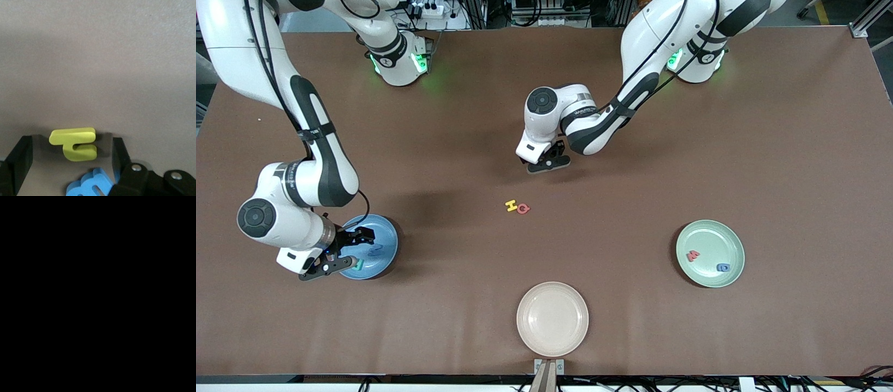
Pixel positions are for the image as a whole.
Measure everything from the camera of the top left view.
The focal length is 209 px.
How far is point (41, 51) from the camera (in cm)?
14.4
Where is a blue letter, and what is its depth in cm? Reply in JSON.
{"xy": [89, 187], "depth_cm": 15.6}
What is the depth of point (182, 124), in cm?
15.7
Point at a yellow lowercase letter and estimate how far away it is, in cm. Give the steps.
Location: (79, 153)
Opposite edges: (71, 129), (74, 161)
Span in pixels = sqrt((74 - 71)^2 + (161 - 129)^2) = 32 px
Physical span ≈ 2.4 cm
Depth = focal length * physical span / span in pixels = 209 * 2.4 / 32 = 15.7 cm
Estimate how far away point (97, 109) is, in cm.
15.3
